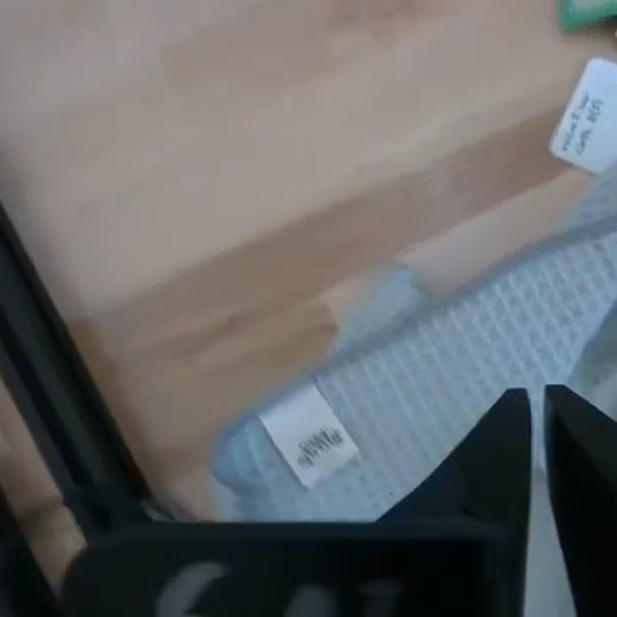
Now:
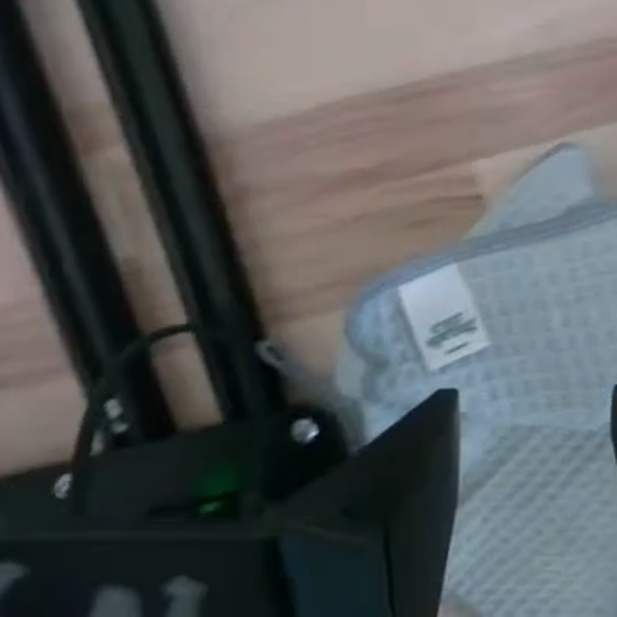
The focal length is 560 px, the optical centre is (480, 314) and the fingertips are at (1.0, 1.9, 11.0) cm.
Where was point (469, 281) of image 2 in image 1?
[327, 397]
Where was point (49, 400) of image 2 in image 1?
out of view
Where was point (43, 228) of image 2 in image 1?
out of view
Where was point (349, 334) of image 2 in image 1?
[215, 469]
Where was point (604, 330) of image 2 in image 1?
[453, 413]
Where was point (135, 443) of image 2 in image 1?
out of view
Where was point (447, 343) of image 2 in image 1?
[318, 459]
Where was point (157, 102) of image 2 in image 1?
[15, 302]
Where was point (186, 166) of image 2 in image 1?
[50, 355]
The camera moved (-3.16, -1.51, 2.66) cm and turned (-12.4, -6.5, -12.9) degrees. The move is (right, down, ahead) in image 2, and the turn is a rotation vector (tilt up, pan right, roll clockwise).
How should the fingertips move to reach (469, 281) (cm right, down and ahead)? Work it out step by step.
Same point in image 1: (327, 397)
Lens distortion: small
Without the rotation = (327, 397) rotated by (12.4, 6.5, 12.9) degrees = (393, 247)
Shift in x = 393 - 469 = -76 px
Pixels from centre = 393 - 480 = -87 px
Depth = (focal length * move right - pixels from centre * move ahead) / shift = (560 * (-3.16) - (-87) * 2.66) / (-76) = (-1769.6 - (-231.42)) / (-76) = -1538.18 / (-76) = 20.2 cm
Right of the camera = (x - centre x) * depth / focal length = (469 - 480) * 20.2 / 560 = -0.4 cm
Down from the camera = (y - centre y) * depth / focal length = (281 - 314) * 20.2 / 560 = -1.2 cm
From the fingertips = (right, down, depth) - fingertips = (-0.4, -1.2, 20.2) - (1.0, 1.9, 11.0) = (-1.4, -3.1, 9.2) cm
If I closed now, would that point be between the fingertips? no
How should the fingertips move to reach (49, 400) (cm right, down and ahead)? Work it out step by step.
Same point in image 1: out of view, so can't triangulate
Depth ≈ 25.0 cm
Right of the camera ≈ -19.6 cm
Down from the camera ≈ 3.9 cm
From the fingertips = (right, down, depth) - fingertips = (-19.6, 3.9, 25.0) - (1.0, 1.9, 11.0) = (-20.6, 2.0, 14.0) cm
If I closed now, would that point be between the fingertips? no
